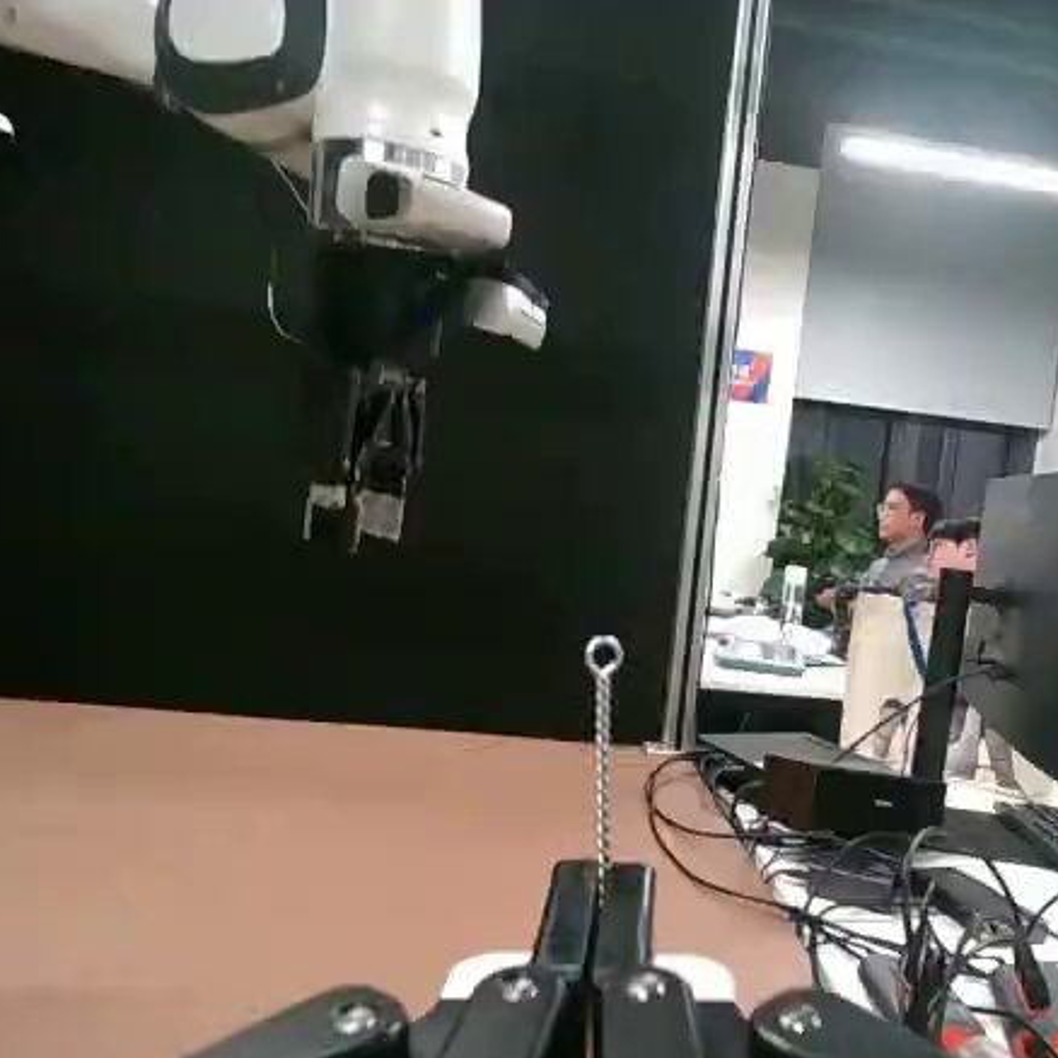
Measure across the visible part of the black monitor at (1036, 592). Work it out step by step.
Actual span ≈ 31.5 cm
Opposite edges: (1014, 749), (1054, 474)
Apparent span = √((1054 - 1014)² + (749 - 474)²) = 278 px
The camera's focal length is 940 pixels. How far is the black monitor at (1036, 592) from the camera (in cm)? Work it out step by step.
Distance from the camera = focal length · actual span / apparent span = 940 · 31.5 / 278 = 106.5 cm
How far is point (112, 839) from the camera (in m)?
0.855
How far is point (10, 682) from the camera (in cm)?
127.7
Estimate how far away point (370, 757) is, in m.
1.197
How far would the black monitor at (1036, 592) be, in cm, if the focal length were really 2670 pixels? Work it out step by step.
Distance from the camera = focal length · actual span / apparent span = 2670 · 31.5 / 278 = 302.5 cm
